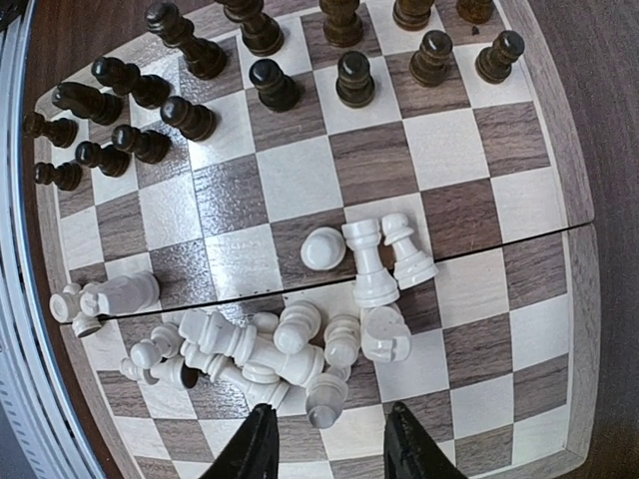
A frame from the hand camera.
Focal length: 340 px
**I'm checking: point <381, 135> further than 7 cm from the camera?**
yep

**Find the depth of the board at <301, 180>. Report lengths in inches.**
5.3 in

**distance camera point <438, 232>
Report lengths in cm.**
12.9 cm

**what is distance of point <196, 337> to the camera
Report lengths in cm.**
11.0 cm

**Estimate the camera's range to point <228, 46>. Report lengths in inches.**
5.3 in

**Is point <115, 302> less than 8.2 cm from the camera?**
nope

